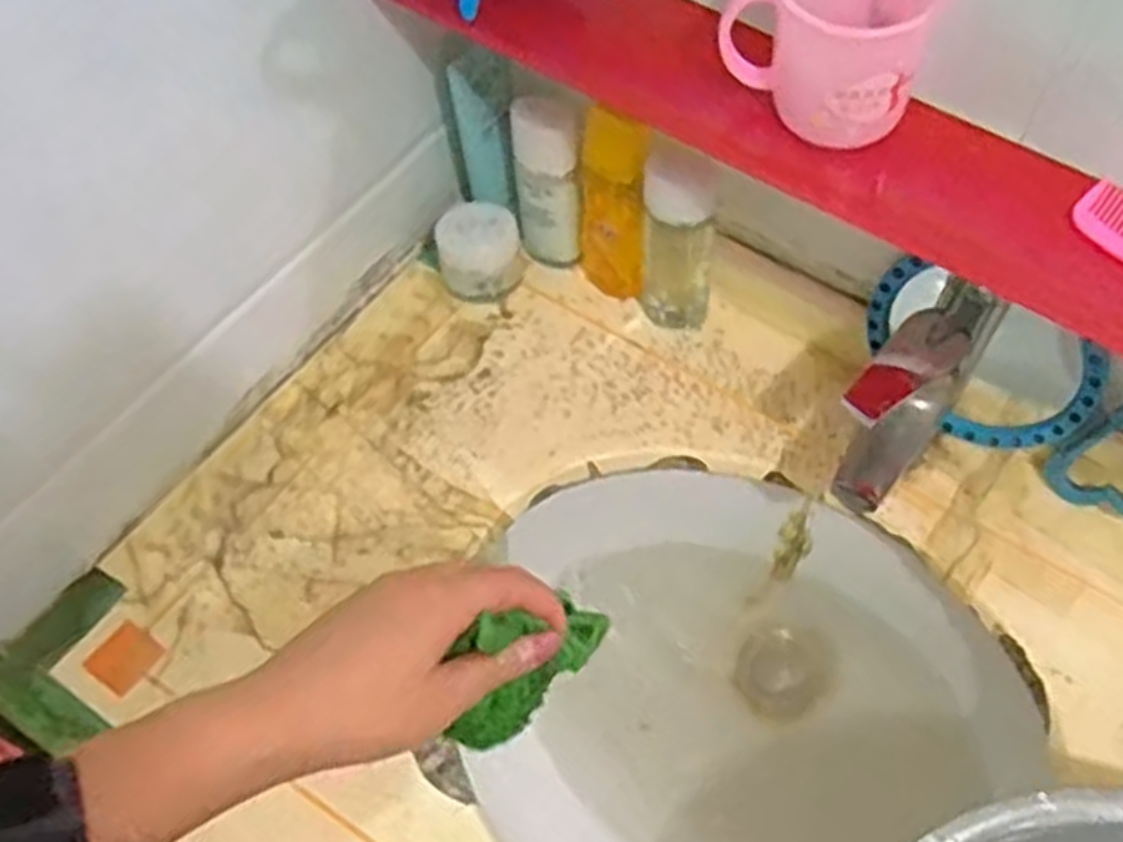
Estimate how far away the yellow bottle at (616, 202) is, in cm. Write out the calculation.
Endpoints: (616, 111), (604, 294)
Actual size ~ 13.3 cm
Apparent size = sqrt((616 - 604)**2 + (294 - 111)**2) = 183 px
Focal length ~ 1060 px
Distance = focal length * actual size / apparent size = 1060 * 13.3 / 183 = 77.0 cm
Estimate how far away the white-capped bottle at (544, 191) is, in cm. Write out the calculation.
Endpoints: (545, 96), (547, 265)
Actual size ~ 12.5 cm
Apparent size = sqrt((547 - 545)**2 + (265 - 96)**2) = 169 px
Distance = focal length * actual size / apparent size = 1060 * 12.5 / 169 = 78.4 cm
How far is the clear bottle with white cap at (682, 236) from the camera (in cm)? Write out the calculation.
Endpoints: (681, 146), (674, 329)
Actual size ~ 13.1 cm
Apparent size = sqrt((681 - 674)**2 + (329 - 146)**2) = 183 px
Distance = focal length * actual size / apparent size = 1060 * 13.1 / 183 = 75.9 cm
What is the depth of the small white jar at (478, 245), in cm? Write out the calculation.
Endpoints: (478, 201), (478, 302)
Actual size ~ 7.7 cm
Apparent size = 302 - 201 = 101 px
Distance = focal length * actual size / apparent size = 1060 * 7.7 / 101 = 80.8 cm
